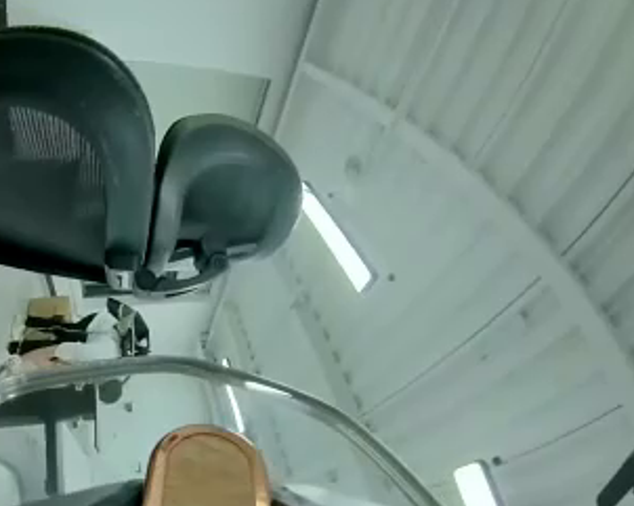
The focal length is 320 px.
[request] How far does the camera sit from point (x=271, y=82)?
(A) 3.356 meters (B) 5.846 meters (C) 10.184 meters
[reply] A
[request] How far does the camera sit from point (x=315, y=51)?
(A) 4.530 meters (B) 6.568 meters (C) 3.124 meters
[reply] C
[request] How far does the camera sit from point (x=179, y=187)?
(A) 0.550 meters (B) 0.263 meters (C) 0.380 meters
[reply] B
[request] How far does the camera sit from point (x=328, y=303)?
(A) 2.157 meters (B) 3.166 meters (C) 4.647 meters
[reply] B
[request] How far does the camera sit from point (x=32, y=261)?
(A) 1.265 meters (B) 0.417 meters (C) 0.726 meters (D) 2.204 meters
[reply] B
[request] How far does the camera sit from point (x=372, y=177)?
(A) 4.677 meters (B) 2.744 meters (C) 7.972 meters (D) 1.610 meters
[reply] B
